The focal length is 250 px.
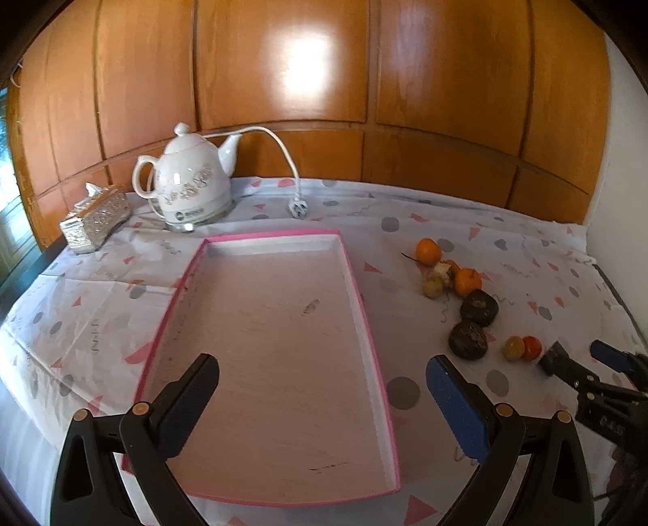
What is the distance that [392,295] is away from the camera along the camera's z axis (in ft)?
0.905

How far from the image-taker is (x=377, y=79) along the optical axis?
359 mm

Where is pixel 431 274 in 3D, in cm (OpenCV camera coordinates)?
(13.5, -0.9, 28.4)

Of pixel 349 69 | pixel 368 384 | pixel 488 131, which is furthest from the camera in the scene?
pixel 488 131

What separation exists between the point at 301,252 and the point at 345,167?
27.2 cm

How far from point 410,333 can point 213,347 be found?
7.57 inches

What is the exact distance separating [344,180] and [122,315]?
485mm

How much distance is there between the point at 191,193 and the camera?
1.188ft

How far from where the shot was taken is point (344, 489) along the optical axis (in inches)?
4.83

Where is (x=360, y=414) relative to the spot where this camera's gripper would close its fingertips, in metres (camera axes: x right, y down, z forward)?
(0.030, 0.066, 0.037)

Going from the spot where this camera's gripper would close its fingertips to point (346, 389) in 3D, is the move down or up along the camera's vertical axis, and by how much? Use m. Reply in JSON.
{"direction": "down", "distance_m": 0.052}

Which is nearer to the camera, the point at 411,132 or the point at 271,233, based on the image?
the point at 271,233

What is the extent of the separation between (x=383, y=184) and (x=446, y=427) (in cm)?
48.4

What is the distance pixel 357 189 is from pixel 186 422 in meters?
0.499

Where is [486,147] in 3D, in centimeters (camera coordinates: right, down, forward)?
(37.1, -30.3, 40.6)

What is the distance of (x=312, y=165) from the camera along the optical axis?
493mm

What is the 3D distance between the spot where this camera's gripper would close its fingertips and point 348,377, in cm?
8.0

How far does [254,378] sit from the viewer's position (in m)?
0.191

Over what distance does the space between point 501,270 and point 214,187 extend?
0.506 meters

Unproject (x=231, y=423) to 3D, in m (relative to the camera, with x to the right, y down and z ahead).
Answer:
(-0.069, 0.108, 0.159)

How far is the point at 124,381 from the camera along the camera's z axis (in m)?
0.172

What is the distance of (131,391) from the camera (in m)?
0.166

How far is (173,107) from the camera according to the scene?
15.64 inches

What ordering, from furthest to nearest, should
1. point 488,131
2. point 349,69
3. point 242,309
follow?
point 488,131 → point 349,69 → point 242,309

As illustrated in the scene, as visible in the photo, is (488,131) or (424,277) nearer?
(424,277)

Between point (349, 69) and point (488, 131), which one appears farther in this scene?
point (488, 131)

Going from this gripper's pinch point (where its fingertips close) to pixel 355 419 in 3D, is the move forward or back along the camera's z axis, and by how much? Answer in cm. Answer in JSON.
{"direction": "forward", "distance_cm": 3.4}
